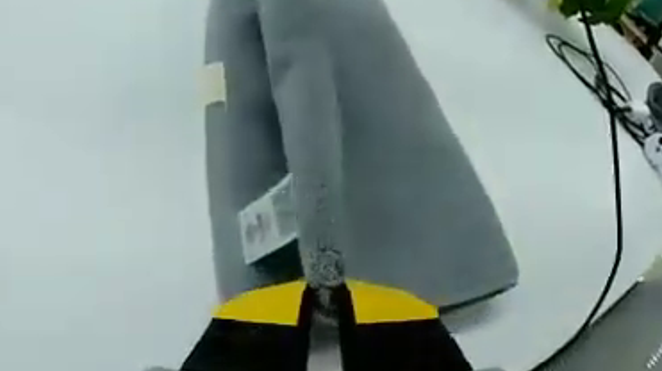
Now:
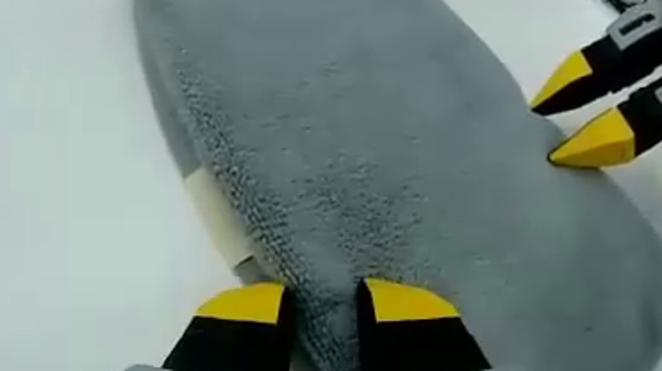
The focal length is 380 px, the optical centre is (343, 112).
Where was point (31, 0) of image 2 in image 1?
out of view
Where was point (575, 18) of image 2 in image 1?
[576, 112]
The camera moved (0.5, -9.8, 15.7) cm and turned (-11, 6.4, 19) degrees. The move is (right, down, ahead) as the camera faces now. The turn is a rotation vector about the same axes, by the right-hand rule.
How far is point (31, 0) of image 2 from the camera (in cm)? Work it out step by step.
In image 1: out of view, so can't triangulate
Depth ≈ 18.4 cm
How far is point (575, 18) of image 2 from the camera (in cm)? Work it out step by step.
In image 1: (576, 112)
Lens distortion: too large to triangulate
Depth ≈ 35.6 cm
